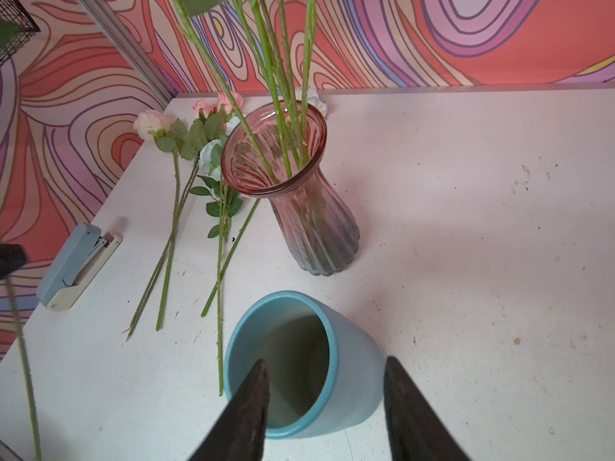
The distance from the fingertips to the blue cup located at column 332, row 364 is 2 inches.
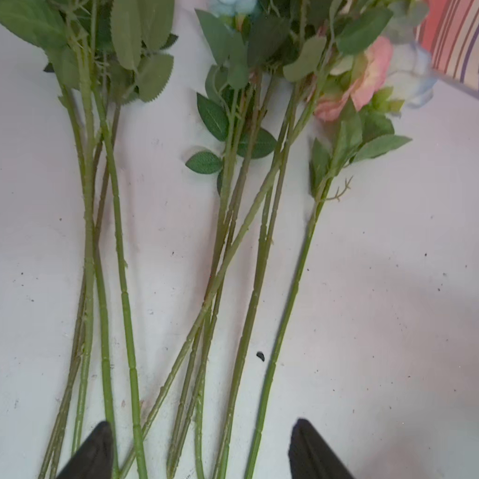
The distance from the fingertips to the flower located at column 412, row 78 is 14 inches.
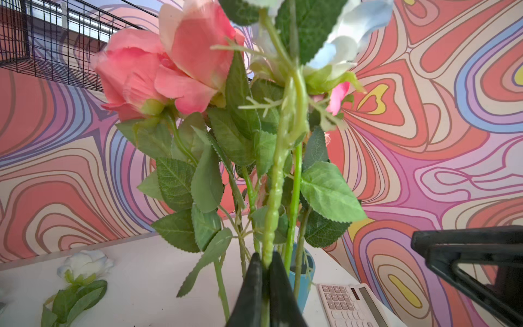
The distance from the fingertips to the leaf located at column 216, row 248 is 3 inches.
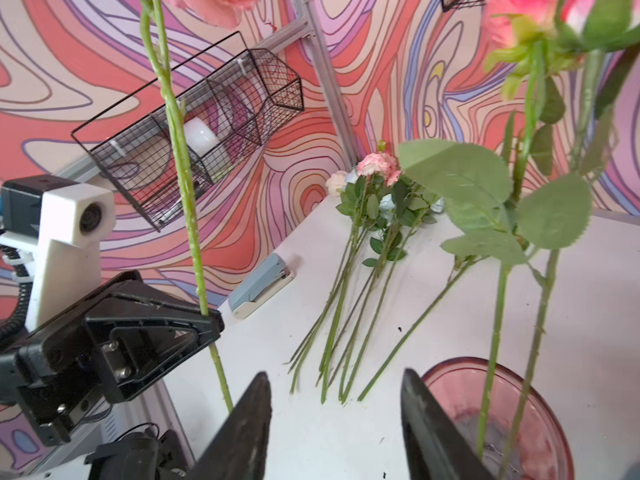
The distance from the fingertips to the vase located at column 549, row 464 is 7 inches.
